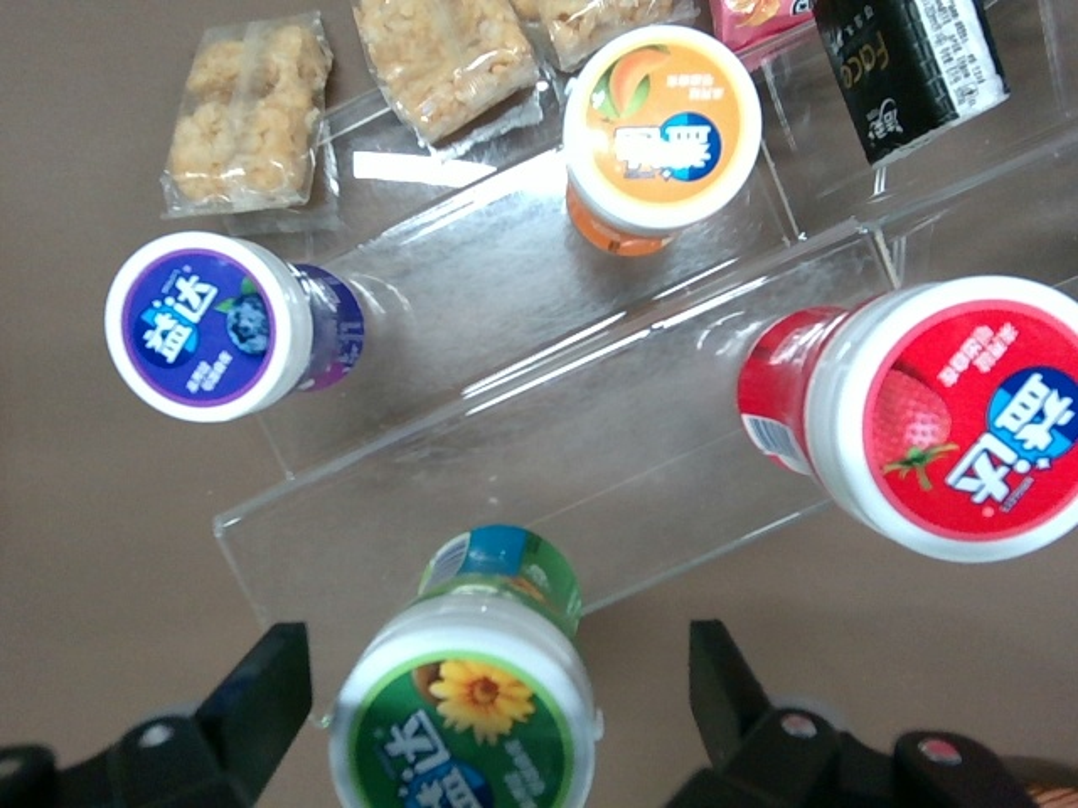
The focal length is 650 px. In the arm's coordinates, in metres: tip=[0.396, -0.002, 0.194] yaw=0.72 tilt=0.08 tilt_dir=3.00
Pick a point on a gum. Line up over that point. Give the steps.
Gum: pixel (469, 716)
Going straight down, the gripper lands at: (505, 627)
Offset right in the picture ~ -0.004 m
Offset up in the picture ~ -0.006 m
Picture right, in the arm's axes = (cos(yaw), sin(yaw)) = (cos(0.72), sin(0.72)) = (0.752, 0.659)
Picture up, in the arm's axes = (-sin(yaw), cos(yaw)) = (-0.659, 0.752)
Move = offset right * picture right + offset up * picture up = -0.004 * (0.752, 0.659) + (-0.006) * (-0.659, 0.752) = (0.001, -0.007) m
New position = tip + move = (0.396, -0.002) + (0.001, -0.007) = (0.397, -0.009) m
Distance to move = sqrt(0.001**2 + (-0.007)**2) = 0.007 m
Already lined up (within 0.02 m)? 0.007 < 0.02, so yes
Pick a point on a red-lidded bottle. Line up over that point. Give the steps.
Red-lidded bottle: pixel (942, 423)
Going straight down, the gripper lands at: (505, 627)
Offset right in the picture ~ 0.087 m
Offset up in the picture ~ 0.050 m
Picture right, in the arm's axes = (cos(yaw), sin(yaw)) = (cos(0.72), sin(0.72)) = (0.752, 0.659)
Picture up, in the arm's axes = (-sin(yaw), cos(yaw)) = (-0.659, 0.752)
Move = offset right * picture right + offset up * picture up = 0.087 * (0.752, 0.659) + 0.050 * (-0.659, 0.752) = (0.032, 0.095) m
New position = tip + move = (0.396, -0.002) + (0.032, 0.095) = (0.428, 0.093) m
Distance to move = sqrt(0.032**2 + 0.095**2) = 0.100 m
Already lined up (within 0.02 m)? 0.100 >= 0.02, so no
